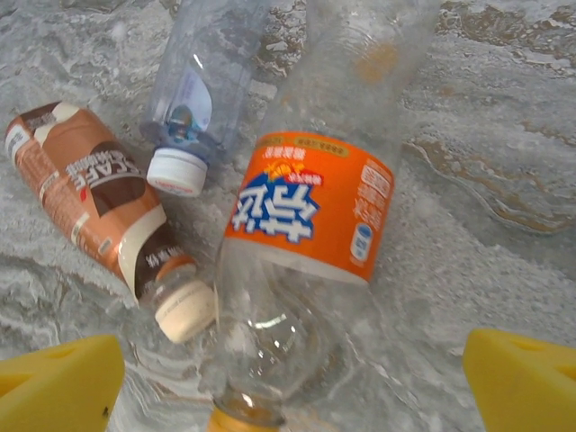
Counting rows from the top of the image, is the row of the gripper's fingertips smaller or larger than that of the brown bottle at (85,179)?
Larger
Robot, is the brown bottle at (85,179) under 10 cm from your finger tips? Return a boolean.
False
